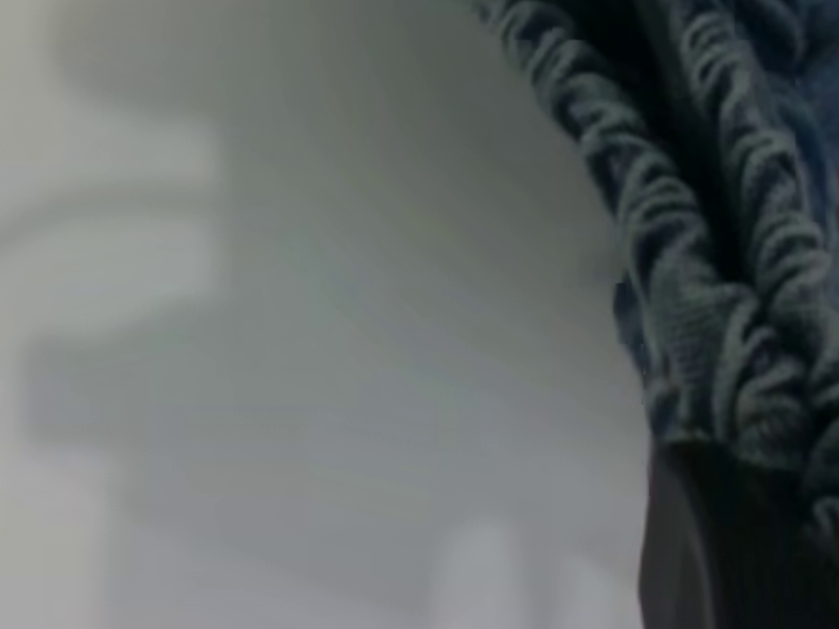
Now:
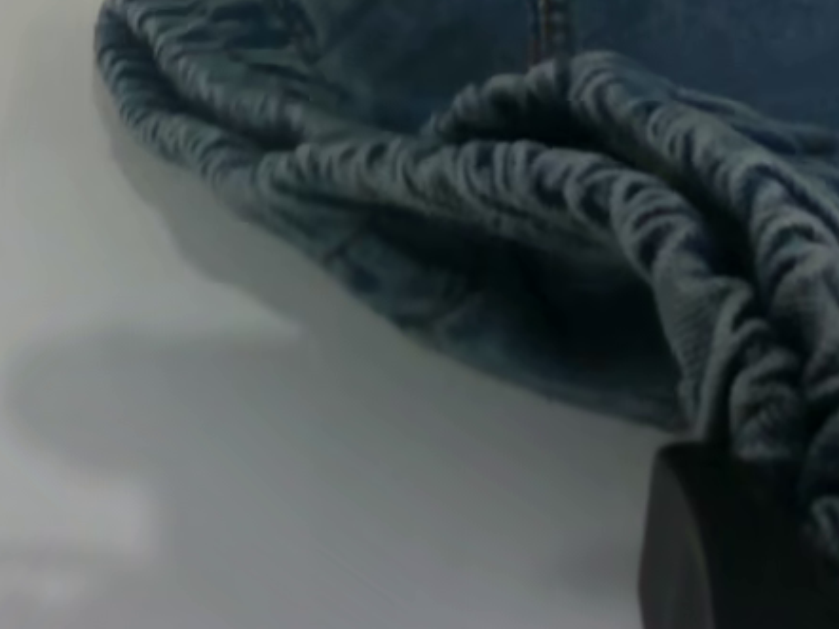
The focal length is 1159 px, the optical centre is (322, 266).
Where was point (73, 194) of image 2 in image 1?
out of view
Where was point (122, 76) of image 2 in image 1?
out of view
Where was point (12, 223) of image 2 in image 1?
out of view
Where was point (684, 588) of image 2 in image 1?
on the gripper
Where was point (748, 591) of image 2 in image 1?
on the gripper
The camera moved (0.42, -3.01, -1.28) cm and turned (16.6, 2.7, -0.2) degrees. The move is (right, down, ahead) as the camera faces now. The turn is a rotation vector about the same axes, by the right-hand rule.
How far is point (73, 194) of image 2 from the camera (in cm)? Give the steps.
Same point in image 1: out of view, so can't triangulate
Depth by eye ~ 26.4 cm
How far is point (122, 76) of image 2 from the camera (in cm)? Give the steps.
Same point in image 1: out of view, so can't triangulate
Depth by eye ~ 26.2 cm
